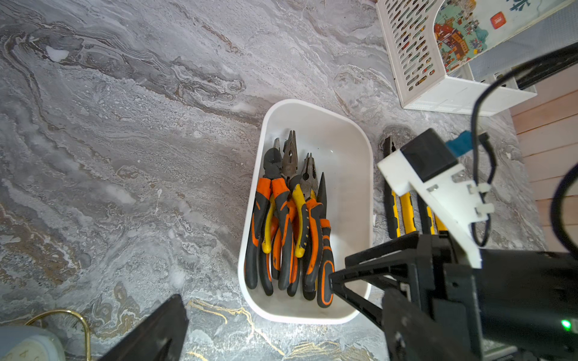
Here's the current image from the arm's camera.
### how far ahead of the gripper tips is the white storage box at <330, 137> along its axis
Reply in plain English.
In the pointing direction, the distance still to close between the jaws and the white storage box at <330, 137> is 0.243 metres.

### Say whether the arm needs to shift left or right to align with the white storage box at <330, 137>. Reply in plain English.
The white storage box at <330, 137> lies to the gripper's right.

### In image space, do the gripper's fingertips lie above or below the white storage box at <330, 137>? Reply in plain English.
In the shot, the gripper's fingertips are below the white storage box at <330, 137>.

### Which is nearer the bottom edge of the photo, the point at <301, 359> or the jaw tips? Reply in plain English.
The point at <301, 359> is nearer the bottom of the photo than the jaw tips.

